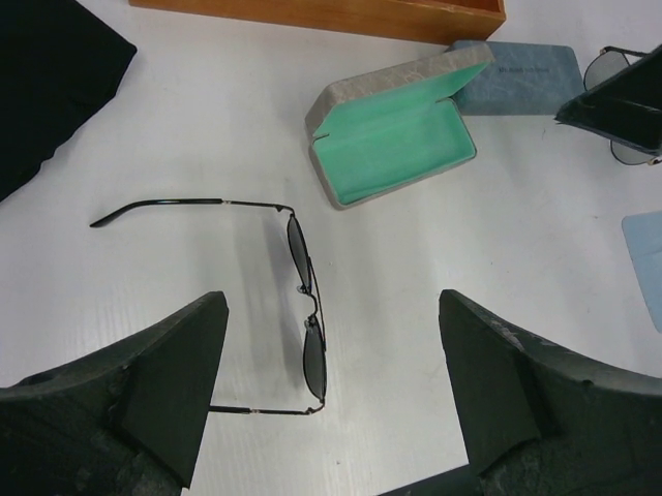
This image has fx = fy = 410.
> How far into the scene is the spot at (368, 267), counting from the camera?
35.5 centimeters.
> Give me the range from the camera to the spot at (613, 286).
44.2 centimeters.
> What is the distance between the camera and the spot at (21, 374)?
26.4 centimeters.
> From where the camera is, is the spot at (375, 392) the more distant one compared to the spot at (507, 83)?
No.
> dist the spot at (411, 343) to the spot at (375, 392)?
5.2 centimeters.
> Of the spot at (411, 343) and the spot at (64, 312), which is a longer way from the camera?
The spot at (411, 343).
